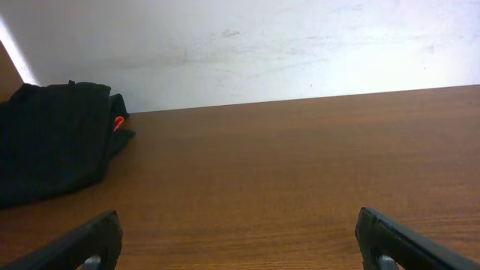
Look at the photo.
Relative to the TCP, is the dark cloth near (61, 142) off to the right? nope
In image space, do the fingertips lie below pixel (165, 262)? Nope.
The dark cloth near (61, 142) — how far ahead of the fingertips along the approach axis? Moving straight along its axis, the tool tip reaches the level of the dark cloth near (61, 142) after 10.3 in.
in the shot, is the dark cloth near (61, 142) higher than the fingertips Yep.
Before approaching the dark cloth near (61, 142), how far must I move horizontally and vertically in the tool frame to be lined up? To line the gripper up with the dark cloth near (61, 142) in its own frame, it should move 11.1 in left and 4.1 in down.
